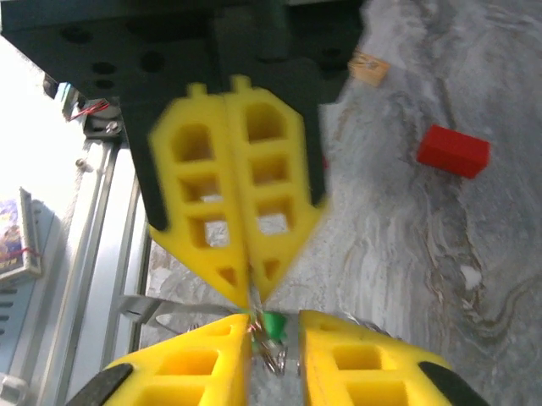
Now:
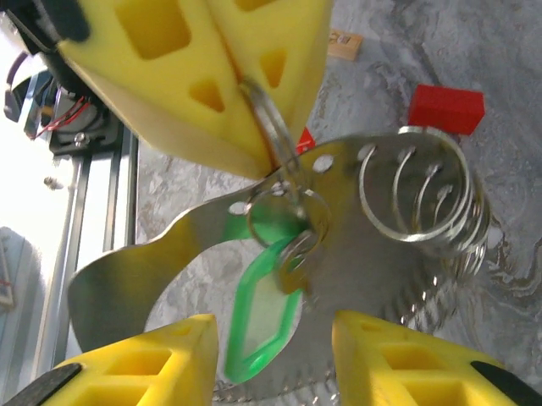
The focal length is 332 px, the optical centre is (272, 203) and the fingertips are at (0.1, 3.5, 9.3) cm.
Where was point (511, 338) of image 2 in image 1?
[469, 371]
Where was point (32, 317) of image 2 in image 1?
[57, 285]
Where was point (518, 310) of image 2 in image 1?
[480, 348]
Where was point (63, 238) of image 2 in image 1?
[89, 218]
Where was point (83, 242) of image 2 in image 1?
[105, 223]
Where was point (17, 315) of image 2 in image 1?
[44, 283]
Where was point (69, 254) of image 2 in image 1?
[93, 232]
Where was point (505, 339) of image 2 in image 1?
[463, 371]
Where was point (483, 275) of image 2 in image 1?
[456, 311]
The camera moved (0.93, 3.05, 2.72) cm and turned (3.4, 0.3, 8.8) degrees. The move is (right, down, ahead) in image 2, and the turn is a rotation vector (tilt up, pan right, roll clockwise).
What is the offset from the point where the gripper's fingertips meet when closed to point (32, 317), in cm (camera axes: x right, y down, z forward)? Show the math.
Same point in image 1: (57, 285)
Lens distortion: small
With the camera's turn undone = (57, 285) rotated by (-3.4, -0.3, -8.8) degrees = (67, 340)
Shift in x = 67 - 32 = 35 px
Pixels from centre = 67 - 272 = -205 px
Depth = (focal length · move right - pixels from centre · move ahead) / shift = (332 · 0.93 - (-205) · 2.72) / 35 = (308.76 - (-557.6)) / 35 = 866.36 / 35 = 24.8 cm
Right of the camera ≈ -18.2 cm
Down from the camera ≈ 8.7 cm
From the fingertips = (right, down, depth) - fingertips = (-18.2, 8.7, 24.8) - (0.1, 3.5, 9.3) = (-18.3, 5.2, 15.5) cm
Between the fingers? no
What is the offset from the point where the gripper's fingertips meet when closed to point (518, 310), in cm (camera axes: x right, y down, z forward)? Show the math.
Same point in image 1: (480, 348)
Lens distortion: small
With the camera's turn undone = (480, 348) rotated by (-3.4, -0.3, -8.8) degrees = (504, 337)
Shift in y = 337 - 310 = 27 px
Pixels from centre = 337 - 203 = 134 px
Depth = (focal length · move down - pixels from centre · move ahead) / shift = (332 · 3.05 - 134 · 2.72) / 27 = (1012.6 - 364.48) / 27 = 648.12 / 27 = 24.0 cm
Right of the camera ≈ 18.1 cm
Down from the camera ≈ 7.9 cm
From the fingertips = (right, down, depth) - fingertips = (18.1, 7.9, 24.0) - (0.1, 3.5, 9.3) = (18.0, 4.4, 14.7) cm
Between the fingers? no
